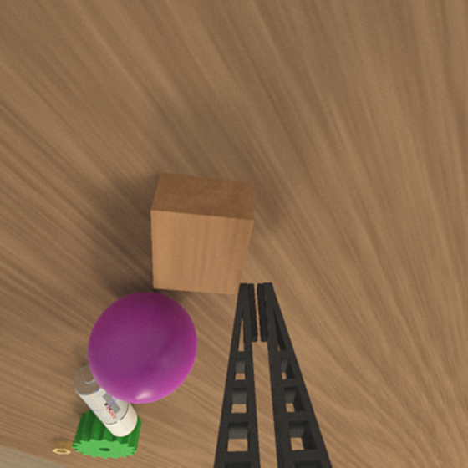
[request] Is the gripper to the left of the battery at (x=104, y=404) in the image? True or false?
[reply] false
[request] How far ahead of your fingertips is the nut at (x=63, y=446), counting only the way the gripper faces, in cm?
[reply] 0.9 cm
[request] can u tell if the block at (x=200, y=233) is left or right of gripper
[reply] left
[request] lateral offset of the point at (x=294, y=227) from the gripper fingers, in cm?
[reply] 1.4 cm to the right
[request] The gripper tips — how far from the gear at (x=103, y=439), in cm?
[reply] 17.6 cm
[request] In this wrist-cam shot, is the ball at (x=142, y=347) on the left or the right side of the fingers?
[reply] left
